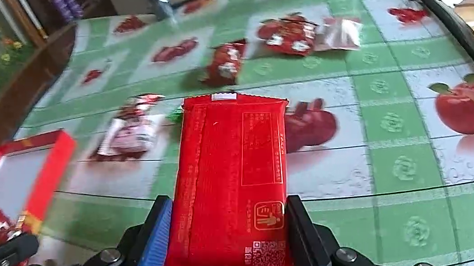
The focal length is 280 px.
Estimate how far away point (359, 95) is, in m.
0.247
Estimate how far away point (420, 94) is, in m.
0.220
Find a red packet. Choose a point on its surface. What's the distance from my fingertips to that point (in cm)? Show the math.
Where the fingertips would meet: at (230, 206), depth ≈ 12.9 cm
Red packet: at (227, 245), depth ≈ 10.3 cm
Forward = object depth − fingertip depth = 10.3 − 12.9 = -2.6 cm
Right of the fingertips ≈ -0.1 cm
Down from the fingertips ≈ 0.9 cm
Straight-line distance = √(forward² + right² + down²) = √((-2.6)² + (-0.1)² + 0.9²) = 2.8 cm
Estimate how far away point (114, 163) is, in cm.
30.0
